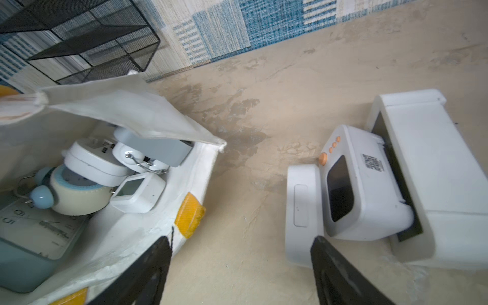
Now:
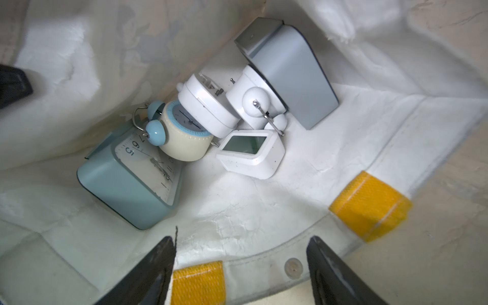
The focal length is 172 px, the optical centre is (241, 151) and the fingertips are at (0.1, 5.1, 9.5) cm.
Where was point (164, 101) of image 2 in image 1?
[55, 165]
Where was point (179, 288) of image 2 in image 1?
out of view
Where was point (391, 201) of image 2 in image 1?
[195, 208]
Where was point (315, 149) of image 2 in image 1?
[180, 180]
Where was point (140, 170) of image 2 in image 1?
[20, 236]
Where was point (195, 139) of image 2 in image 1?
[87, 193]
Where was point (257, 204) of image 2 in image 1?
[139, 234]
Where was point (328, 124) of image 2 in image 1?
[188, 160]
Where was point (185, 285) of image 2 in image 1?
out of view
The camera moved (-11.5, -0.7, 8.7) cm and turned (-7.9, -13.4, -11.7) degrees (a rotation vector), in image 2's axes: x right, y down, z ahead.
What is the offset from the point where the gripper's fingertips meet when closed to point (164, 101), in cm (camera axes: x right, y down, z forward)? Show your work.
Same point in image 1: (55, 165)
Lens distortion: small
Without the rotation = (55, 165) rotated by (7.9, 13.4, 11.7) degrees = (127, 113)
Disparity in x = 127 - 164 = -37 px
Pixels from centre = 127 - 241 = -114 px
Depth = (focal length · move right - pixels from centre · move ahead) / disparity = (172 · (-11.5) - (-114) · 8.7) / (-37) = (-1978 - (-991.8)) / (-37) = -986.2 / (-37) = 26.7 cm
Right of the camera ≈ -11.9 cm
Down from the camera ≈ -7.2 cm
Offset = (right, down, depth) - fingertips = (-11.9, -7.2, 26.7) - (0.1, 5.1, 9.5) = (-12.0, -12.3, 17.2) cm
Would closing now pinch that exact spot? no
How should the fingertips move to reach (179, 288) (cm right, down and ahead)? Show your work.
Same point in image 1: out of view, so can't triangulate
Depth ≈ 12.3 cm
Right of the camera ≈ -4.4 cm
Down from the camera ≈ 9.2 cm
Offset = (right, down, depth) - fingertips = (-4.4, 9.2, 12.3) - (0.1, 5.1, 9.5) = (-4.5, 4.1, 2.8) cm
Would closing now pinch that exact spot? no
